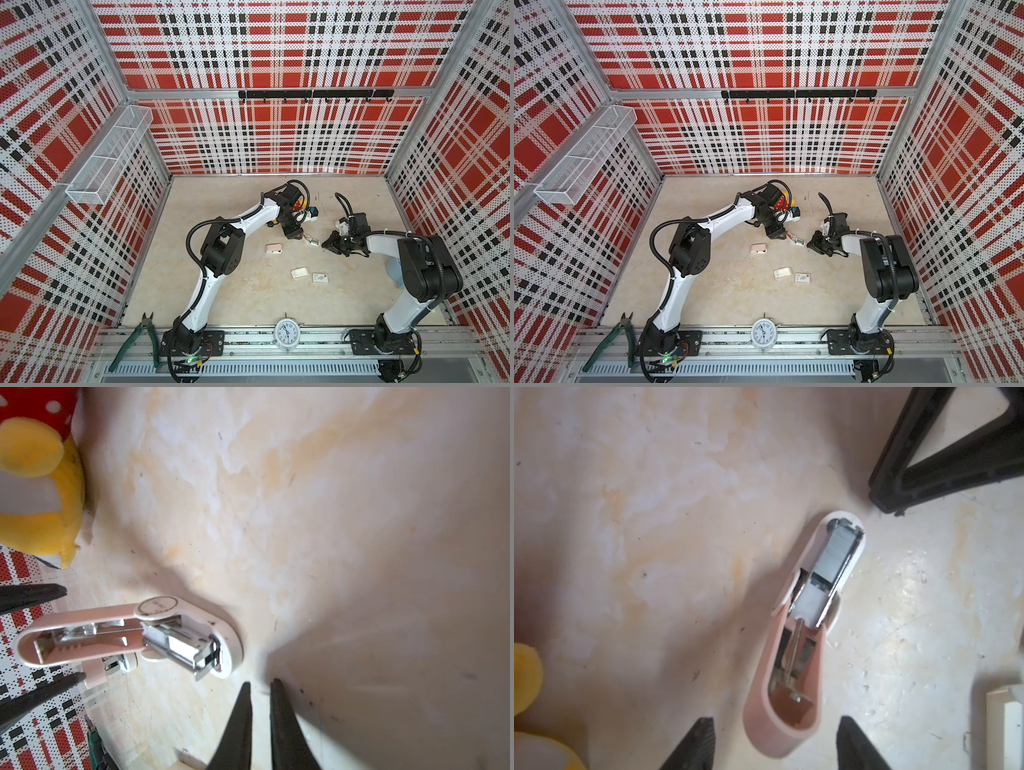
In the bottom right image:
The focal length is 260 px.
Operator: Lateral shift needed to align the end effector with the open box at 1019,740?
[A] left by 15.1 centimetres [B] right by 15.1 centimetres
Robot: [B] right by 15.1 centimetres
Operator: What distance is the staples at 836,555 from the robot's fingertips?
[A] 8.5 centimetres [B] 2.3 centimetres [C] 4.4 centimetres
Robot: [A] 8.5 centimetres
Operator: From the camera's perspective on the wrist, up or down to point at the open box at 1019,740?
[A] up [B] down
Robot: [B] down
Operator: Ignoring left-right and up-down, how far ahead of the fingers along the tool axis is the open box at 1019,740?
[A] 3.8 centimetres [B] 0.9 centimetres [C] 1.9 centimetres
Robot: [A] 3.8 centimetres
